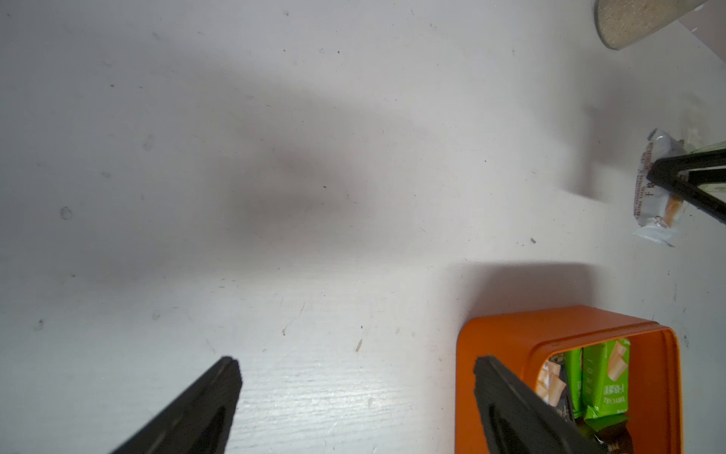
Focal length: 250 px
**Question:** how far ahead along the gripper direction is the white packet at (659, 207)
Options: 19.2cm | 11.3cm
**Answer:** 11.3cm

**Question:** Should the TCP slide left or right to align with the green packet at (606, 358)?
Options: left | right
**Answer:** right

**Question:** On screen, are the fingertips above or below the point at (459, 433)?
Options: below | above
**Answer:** above

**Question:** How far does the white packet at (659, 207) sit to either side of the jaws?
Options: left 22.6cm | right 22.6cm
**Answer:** right 22.6cm

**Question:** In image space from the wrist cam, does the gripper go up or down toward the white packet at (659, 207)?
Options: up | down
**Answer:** up

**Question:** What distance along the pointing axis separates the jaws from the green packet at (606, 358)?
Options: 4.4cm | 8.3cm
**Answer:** 8.3cm

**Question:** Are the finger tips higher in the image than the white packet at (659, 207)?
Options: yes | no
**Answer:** no

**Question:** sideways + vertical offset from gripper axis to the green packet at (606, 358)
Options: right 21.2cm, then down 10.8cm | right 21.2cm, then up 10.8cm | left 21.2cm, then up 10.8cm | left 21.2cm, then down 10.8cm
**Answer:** right 21.2cm, then down 10.8cm

